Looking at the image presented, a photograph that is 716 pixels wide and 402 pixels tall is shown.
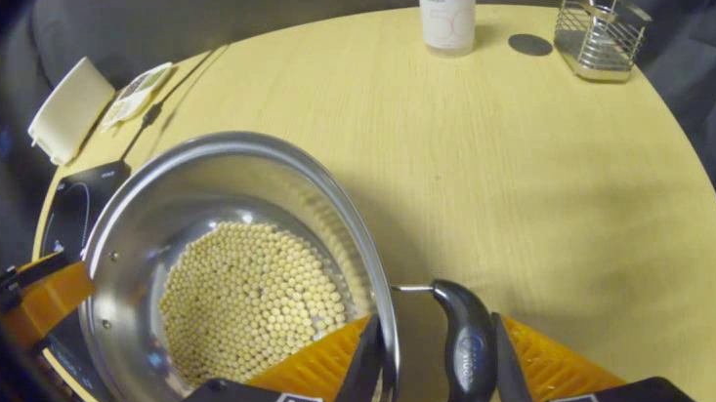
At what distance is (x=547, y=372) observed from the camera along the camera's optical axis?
0.079m

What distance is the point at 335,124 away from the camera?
296 mm

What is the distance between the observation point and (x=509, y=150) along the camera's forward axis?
9.16 inches

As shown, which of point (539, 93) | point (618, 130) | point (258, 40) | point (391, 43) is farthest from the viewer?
point (258, 40)

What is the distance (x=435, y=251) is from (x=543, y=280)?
79 millimetres

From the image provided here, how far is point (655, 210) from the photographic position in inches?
6.55

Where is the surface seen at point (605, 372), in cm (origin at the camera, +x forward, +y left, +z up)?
(6.7, -7.9, -7.0)

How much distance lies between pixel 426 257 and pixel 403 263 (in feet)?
0.054

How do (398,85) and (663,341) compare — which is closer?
(663,341)

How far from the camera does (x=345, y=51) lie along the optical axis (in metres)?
0.370

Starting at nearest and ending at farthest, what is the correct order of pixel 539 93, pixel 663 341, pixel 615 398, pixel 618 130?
pixel 615 398
pixel 663 341
pixel 618 130
pixel 539 93

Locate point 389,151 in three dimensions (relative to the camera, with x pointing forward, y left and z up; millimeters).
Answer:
(262, -26, 47)

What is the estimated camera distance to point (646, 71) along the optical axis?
1.277ft

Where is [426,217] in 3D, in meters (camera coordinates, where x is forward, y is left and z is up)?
(0.223, -0.049, -0.013)

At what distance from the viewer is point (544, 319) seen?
162 millimetres

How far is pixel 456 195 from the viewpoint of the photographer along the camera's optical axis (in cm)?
22.5

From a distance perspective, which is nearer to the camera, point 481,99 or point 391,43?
point 481,99

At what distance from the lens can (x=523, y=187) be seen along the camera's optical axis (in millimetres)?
213

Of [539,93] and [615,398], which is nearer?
[615,398]

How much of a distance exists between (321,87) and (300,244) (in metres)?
0.210

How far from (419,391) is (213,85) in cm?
49.0

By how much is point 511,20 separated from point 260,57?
379mm

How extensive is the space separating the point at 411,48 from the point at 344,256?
0.994 ft
